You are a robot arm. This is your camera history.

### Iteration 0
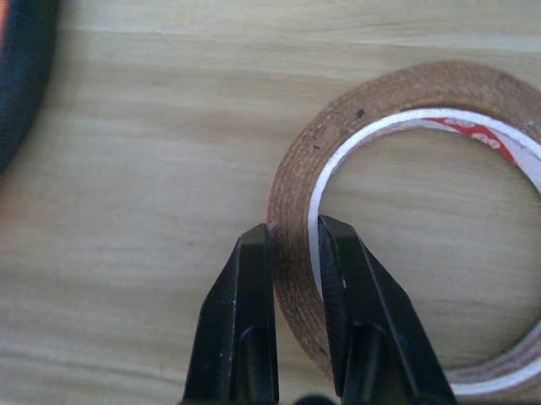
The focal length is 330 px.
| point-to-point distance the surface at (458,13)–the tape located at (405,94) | 4.4 cm |
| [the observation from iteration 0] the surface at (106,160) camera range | 11.8 cm |

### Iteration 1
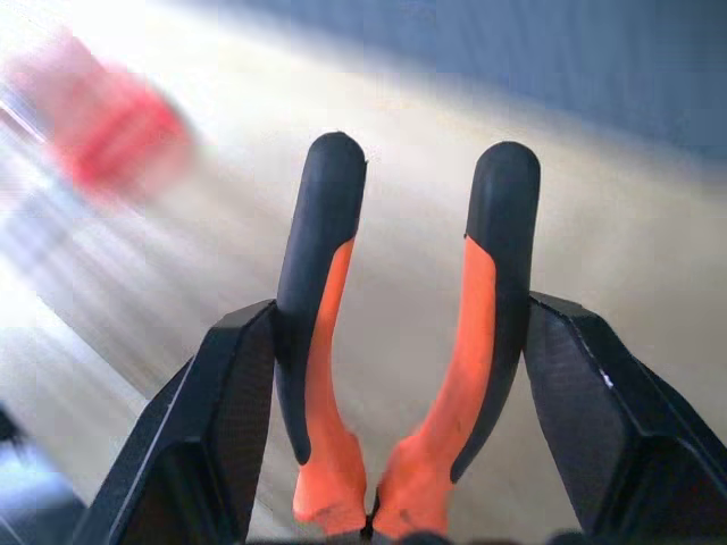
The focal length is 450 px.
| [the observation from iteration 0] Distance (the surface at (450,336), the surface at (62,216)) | 13.1 cm |
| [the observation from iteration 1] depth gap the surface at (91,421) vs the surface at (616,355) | 14.5 cm |
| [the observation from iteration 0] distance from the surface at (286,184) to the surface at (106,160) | 6.6 cm |
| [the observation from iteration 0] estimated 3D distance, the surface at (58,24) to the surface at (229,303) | 12.7 cm |
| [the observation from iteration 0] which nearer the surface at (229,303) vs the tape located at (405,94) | The surface at (229,303) |
